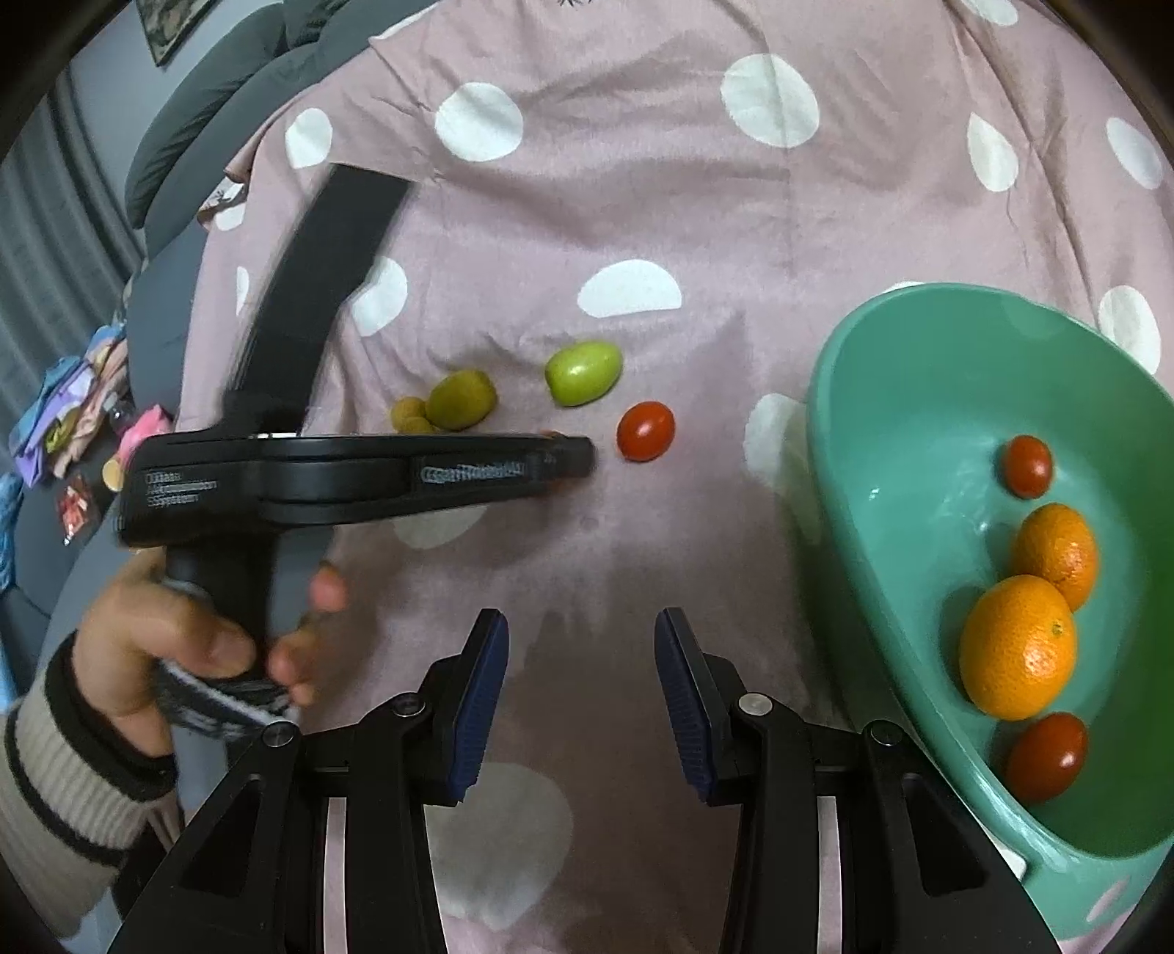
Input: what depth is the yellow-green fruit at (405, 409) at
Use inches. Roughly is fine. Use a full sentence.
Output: The depth of the yellow-green fruit at (405, 409) is 11 in.
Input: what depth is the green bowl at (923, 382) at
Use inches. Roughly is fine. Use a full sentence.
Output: The depth of the green bowl at (923, 382) is 6 in.
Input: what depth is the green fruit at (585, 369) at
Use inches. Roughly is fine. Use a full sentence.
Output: The depth of the green fruit at (585, 369) is 9 in.
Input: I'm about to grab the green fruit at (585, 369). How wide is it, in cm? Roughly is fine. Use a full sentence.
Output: The green fruit at (585, 369) measures 4 cm across.
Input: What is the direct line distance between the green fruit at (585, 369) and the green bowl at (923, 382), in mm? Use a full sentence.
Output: From the green fruit at (585, 369) to the green bowl at (923, 382) it is 171 mm.
